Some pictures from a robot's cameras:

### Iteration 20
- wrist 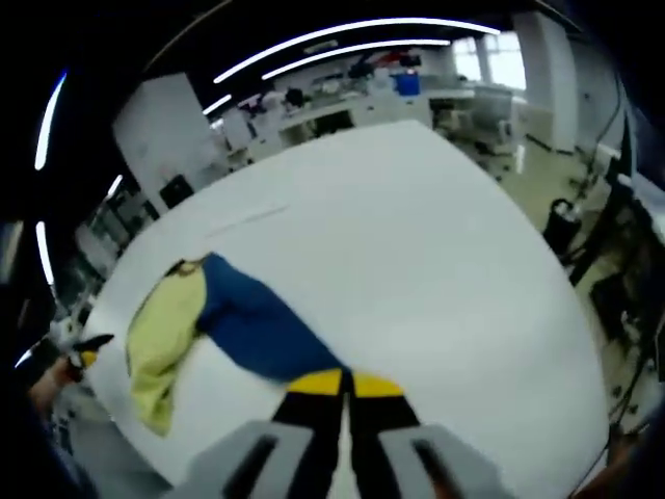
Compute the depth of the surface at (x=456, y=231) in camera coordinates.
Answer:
Roughly 11.0 inches

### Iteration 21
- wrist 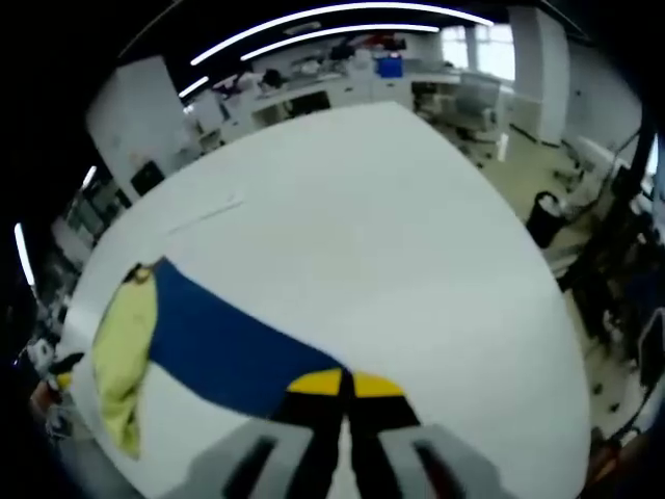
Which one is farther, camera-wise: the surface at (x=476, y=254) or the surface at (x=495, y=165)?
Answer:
The surface at (x=495, y=165)
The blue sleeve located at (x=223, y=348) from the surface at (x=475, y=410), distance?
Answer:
Roughly 9.9 inches
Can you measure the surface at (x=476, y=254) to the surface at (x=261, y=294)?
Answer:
Roughly 9.8 inches
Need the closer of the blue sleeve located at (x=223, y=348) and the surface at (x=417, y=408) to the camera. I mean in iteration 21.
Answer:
The surface at (x=417, y=408)
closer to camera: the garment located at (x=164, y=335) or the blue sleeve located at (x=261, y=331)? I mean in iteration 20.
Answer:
The blue sleeve
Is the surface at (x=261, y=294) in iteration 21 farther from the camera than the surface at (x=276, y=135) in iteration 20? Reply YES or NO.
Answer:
NO
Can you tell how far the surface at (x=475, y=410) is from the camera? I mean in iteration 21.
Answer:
Roughly 4.9 inches
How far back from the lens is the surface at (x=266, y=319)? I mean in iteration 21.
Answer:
Roughly 8.6 inches
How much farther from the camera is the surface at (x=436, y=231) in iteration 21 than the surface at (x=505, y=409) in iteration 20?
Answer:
4.7 inches
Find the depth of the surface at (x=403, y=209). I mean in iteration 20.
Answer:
Roughly 13.5 inches
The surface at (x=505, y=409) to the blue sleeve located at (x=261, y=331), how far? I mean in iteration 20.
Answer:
Roughly 10.9 inches
